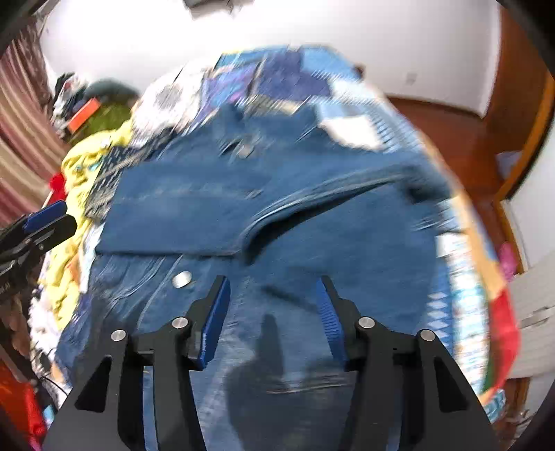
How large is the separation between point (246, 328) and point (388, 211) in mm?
159

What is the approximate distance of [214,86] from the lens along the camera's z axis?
0.531 metres

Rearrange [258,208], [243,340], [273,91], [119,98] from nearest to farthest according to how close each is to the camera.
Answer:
[243,340]
[258,208]
[273,91]
[119,98]

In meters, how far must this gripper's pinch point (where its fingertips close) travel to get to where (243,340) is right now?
0.063

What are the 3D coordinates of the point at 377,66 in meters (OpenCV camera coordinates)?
(0.755, -1.145, 1.037)

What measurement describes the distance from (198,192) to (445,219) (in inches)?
12.64

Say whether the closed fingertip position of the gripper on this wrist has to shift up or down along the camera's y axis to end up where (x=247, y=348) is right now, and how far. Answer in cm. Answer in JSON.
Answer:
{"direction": "down", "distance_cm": 5.7}

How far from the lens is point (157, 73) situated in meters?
1.138

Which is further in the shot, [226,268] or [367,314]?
[226,268]

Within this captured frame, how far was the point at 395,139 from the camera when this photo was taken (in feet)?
0.926

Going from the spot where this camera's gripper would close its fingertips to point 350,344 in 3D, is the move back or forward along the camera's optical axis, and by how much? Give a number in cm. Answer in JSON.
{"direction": "back", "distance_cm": 6.5}

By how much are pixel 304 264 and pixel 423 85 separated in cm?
183.9

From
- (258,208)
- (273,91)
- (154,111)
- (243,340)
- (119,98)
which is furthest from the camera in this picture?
(119,98)

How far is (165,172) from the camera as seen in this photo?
12.68 inches

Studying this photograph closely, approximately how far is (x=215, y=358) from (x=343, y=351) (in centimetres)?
12.0

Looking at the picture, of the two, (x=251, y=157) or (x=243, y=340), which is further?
(x=251, y=157)

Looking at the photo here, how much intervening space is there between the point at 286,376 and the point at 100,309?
22.1 centimetres

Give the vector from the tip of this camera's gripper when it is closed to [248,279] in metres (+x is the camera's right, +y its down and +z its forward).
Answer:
(-0.022, 0.012, 0.069)

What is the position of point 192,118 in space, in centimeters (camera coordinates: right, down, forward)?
(-23.0, -32.6, 54.4)

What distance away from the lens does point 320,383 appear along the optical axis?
4.75 inches

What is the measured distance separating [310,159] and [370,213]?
0.136m

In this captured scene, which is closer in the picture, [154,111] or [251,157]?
[251,157]

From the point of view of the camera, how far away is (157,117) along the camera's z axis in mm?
534

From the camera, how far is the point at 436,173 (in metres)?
0.174

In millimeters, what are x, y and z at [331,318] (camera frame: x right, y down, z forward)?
(26, 38, 83)

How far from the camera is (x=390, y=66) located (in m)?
1.007

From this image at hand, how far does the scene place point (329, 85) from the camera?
0.481 meters
